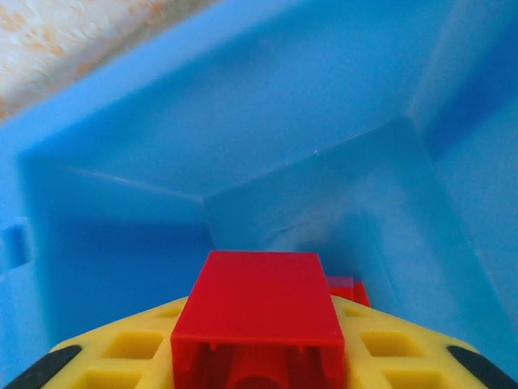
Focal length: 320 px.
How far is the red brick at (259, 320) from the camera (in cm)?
6.6
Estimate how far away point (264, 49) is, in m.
0.085
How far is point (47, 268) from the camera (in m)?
0.092
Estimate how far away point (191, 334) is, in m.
0.061
